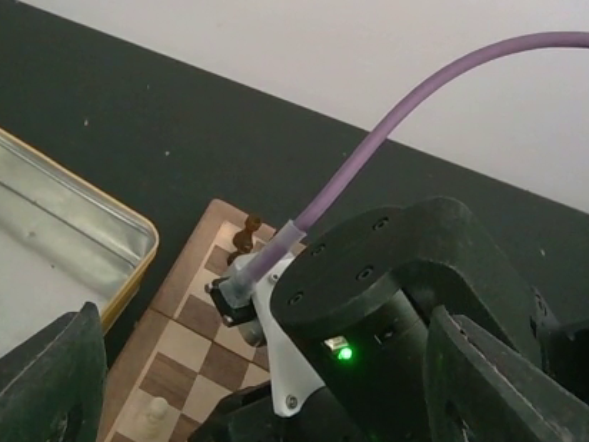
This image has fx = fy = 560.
From the fingertips, how far forward (along the gripper axis) is the board at pixel (180, 356)?
a. 18.1 inches
b. 8.2 inches
c. 12.2 inches
d. 26.9 inches

b

In image terms, is the board at pixel (180, 356) left of the end effector?
a. Yes
b. No

a

In this wrist-cam shot, should you move up or down to point straight at the board at pixel (180, 356)?
a. up
b. down

b

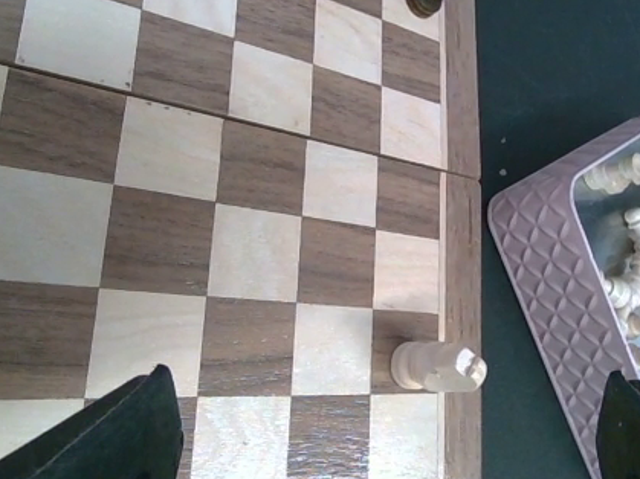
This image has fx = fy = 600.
From the fingertips, how far forward (along the gripper axis) is the pale beige pawn at pixel (423, 366)?
a. 1.9 inches
b. 6.2 inches
c. 11.4 inches
d. 3.4 inches

d

In image terms, is the board at pixel (190, 154) left of the end effector?
a. No
b. Yes

b

